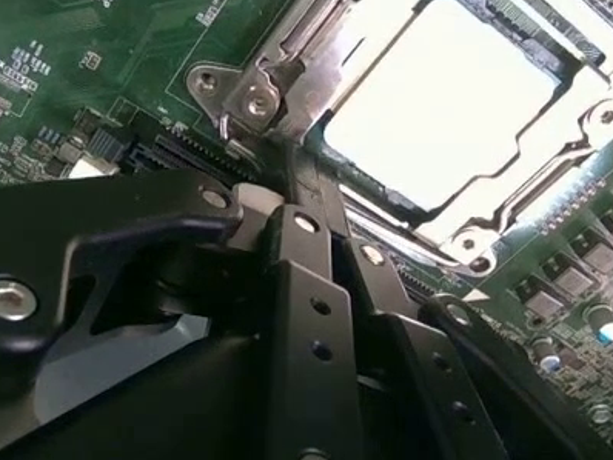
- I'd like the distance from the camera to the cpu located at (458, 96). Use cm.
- 14.4 cm.
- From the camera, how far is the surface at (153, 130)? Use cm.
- The surface at (153, 130) sits about 14.9 cm away.
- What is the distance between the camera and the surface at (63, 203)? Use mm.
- 88 mm from the camera.
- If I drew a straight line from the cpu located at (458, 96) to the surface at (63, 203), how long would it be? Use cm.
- About 9.5 cm.
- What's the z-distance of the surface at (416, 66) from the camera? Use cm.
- 13.9 cm, roughly.
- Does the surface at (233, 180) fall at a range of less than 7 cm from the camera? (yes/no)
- no
